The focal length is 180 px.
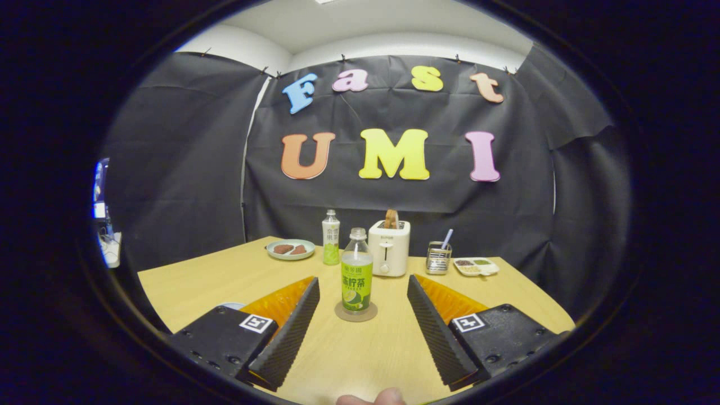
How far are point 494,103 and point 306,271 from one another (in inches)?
48.32

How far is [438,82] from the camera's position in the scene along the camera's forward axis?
0.69 metres

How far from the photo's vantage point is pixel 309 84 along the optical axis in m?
0.85

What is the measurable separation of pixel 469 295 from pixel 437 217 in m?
0.45

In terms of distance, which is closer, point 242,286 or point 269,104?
point 242,286

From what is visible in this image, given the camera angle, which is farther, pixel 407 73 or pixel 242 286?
pixel 407 73

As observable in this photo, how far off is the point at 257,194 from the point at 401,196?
792 mm

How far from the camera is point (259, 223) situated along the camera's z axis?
36.48 inches

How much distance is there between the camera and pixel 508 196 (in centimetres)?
64.0

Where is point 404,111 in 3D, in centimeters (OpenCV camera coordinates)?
(19.4, -53.2, 76.0)

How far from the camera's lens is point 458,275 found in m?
0.47

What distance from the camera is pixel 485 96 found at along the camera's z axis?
617 mm

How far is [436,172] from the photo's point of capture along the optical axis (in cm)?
74.1

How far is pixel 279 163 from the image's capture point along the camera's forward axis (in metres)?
0.89

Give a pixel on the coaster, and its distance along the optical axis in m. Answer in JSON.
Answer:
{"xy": [357, 317], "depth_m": 0.294}

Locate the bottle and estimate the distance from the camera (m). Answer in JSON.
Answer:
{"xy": [356, 277], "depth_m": 0.293}

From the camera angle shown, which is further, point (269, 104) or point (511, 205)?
point (269, 104)

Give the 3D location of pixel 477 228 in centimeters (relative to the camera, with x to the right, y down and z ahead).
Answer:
(50.1, 11.2, 69.3)

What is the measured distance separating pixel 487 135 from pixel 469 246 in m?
0.61

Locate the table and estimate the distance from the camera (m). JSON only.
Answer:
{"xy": [225, 282], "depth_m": 0.326}
